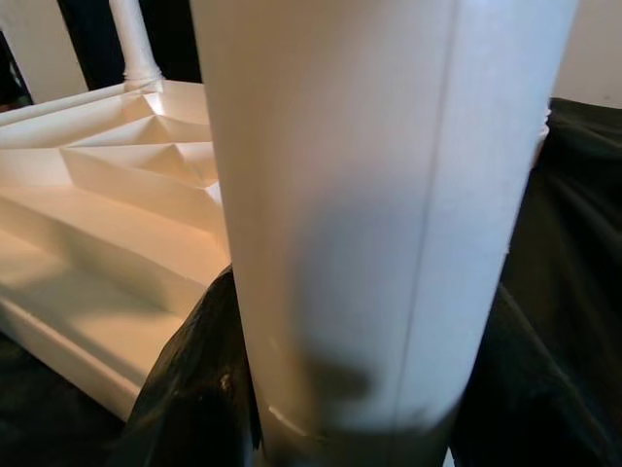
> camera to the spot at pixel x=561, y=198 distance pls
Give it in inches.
It's about 11.2 in away.
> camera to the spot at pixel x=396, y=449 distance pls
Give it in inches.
It's about 2.4 in away.
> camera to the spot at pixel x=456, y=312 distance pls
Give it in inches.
It's about 2.1 in away.
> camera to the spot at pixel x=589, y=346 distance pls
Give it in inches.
It's about 7.0 in away.
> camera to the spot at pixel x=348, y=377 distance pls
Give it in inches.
It's about 2.2 in away.
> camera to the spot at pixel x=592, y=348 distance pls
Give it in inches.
It's about 6.9 in away.
